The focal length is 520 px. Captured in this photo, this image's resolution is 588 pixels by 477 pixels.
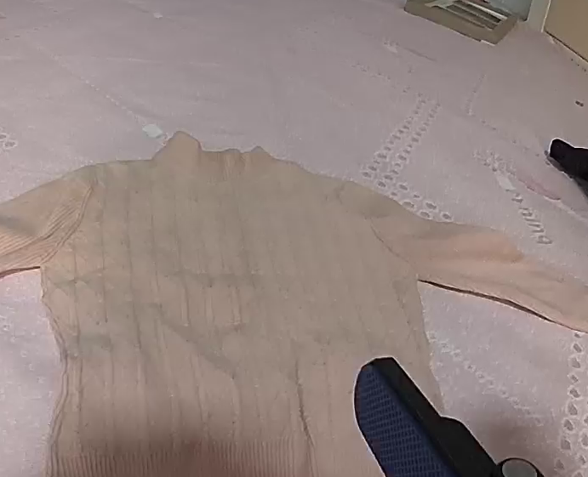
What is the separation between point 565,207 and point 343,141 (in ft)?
1.319

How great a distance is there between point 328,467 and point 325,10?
51.21 inches

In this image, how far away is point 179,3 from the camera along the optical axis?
1.214 metres

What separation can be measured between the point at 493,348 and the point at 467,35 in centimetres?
127.4

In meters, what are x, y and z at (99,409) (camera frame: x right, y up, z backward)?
(-0.143, -0.134, -0.370)

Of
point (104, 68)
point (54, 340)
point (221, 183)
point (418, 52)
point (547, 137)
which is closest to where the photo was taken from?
point (54, 340)

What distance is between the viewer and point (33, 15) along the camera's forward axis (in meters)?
1.008

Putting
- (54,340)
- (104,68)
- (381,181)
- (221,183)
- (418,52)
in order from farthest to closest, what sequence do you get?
1. (418,52)
2. (104,68)
3. (381,181)
4. (221,183)
5. (54,340)

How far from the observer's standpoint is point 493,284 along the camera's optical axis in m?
0.606

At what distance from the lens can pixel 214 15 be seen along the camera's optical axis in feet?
3.839

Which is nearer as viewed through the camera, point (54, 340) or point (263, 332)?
point (54, 340)

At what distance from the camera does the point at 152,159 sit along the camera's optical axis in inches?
24.76

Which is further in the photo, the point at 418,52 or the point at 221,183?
the point at 418,52

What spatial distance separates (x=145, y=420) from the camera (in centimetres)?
37.5

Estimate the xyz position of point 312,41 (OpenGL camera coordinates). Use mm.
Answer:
(59, 444, -1150)

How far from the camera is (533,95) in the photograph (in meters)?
1.213

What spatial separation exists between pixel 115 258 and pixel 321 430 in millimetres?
254

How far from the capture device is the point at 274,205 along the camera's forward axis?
61.5cm

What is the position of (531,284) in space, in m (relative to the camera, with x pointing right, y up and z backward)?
(0.308, -0.059, -0.624)

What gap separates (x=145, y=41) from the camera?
972 mm

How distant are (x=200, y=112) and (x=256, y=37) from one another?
41.1 centimetres

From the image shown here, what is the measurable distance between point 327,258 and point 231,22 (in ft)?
2.630

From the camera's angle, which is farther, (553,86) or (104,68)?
(553,86)
